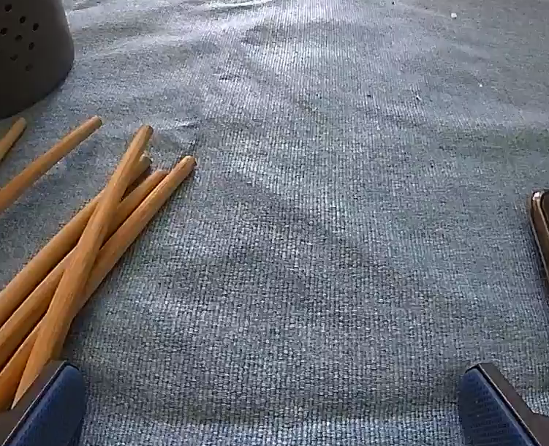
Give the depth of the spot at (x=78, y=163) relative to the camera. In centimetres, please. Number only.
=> 15.8
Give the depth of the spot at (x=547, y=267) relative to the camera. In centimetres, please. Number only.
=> 12.4
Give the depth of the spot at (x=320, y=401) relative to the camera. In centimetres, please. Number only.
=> 10.7
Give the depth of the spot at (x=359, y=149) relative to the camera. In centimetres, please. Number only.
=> 16.1
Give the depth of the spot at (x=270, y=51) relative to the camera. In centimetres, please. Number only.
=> 19.9
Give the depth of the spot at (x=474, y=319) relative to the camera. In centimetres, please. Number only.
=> 12.0
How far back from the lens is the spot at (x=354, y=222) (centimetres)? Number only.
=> 14.1
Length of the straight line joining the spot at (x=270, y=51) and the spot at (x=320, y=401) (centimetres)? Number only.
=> 15.6
